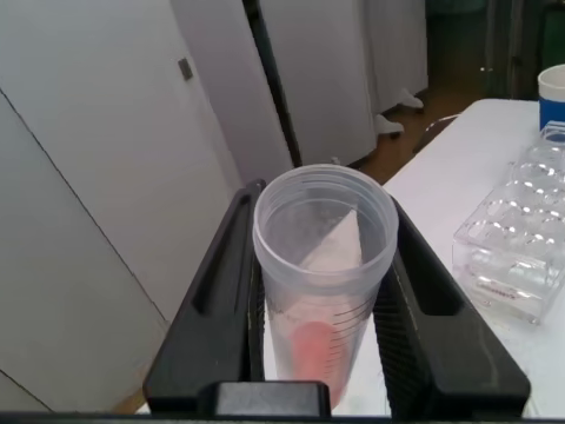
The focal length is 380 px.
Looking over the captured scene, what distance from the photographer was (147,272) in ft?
3.64

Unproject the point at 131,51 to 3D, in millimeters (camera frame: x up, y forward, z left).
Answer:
(322, 754, 304)

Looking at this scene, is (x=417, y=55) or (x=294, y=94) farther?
(x=417, y=55)

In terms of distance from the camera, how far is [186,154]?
0.88 metres

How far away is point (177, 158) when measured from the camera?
34.94 inches

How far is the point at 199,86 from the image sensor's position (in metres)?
0.82

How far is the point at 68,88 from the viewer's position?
798 mm

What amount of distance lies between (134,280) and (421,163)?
2.918 feet

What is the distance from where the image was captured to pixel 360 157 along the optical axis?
185.5 centimetres

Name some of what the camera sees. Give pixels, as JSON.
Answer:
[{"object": "red tube", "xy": [321, 293]}]

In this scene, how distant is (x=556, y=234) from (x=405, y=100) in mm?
1963

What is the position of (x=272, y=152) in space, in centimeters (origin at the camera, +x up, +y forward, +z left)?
(18.2, 116.6, 3.1)

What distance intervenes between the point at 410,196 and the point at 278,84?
110.6 cm

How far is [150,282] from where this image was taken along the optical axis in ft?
3.71

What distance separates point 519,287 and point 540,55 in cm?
140.5

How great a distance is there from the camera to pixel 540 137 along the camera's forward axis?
44.9cm

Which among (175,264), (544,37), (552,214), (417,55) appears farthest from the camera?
(417,55)

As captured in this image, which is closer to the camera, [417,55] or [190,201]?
[190,201]
